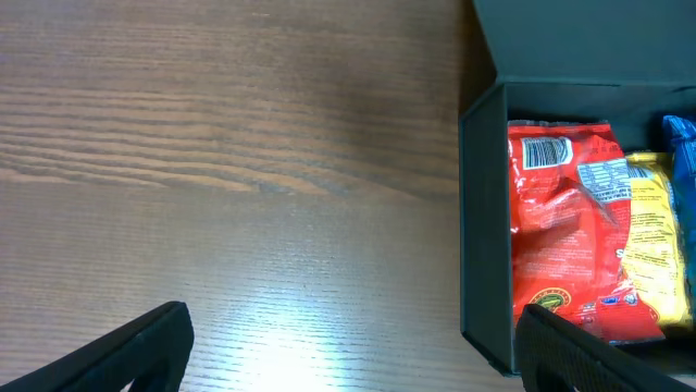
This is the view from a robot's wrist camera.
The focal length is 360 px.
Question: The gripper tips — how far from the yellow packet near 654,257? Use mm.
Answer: 262

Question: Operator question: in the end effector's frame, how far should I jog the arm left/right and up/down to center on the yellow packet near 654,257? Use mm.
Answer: 214 to the right, 74 down

